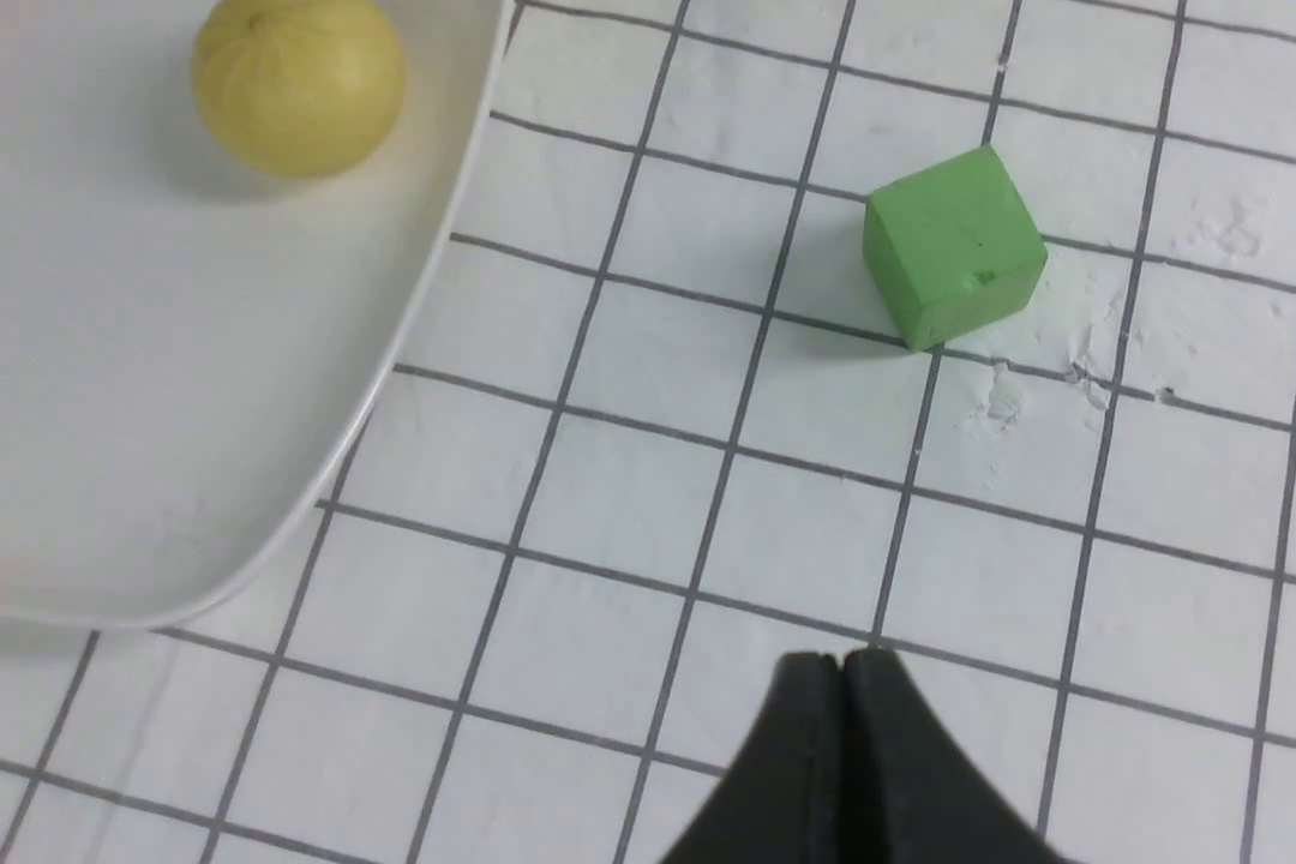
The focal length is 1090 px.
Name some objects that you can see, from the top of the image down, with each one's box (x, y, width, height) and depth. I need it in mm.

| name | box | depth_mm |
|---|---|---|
| white plastic tray | [0, 0, 510, 626] | 301 |
| green cube | [863, 145, 185, 205] | 271 |

